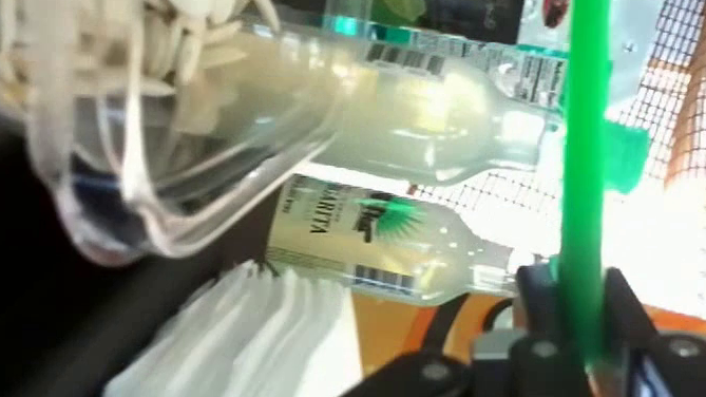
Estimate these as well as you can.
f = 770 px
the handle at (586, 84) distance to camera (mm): 149
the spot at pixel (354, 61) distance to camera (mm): 256
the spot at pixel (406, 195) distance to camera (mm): 352
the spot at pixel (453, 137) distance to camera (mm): 268
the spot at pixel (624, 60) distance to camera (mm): 598
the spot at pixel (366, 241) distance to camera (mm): 337
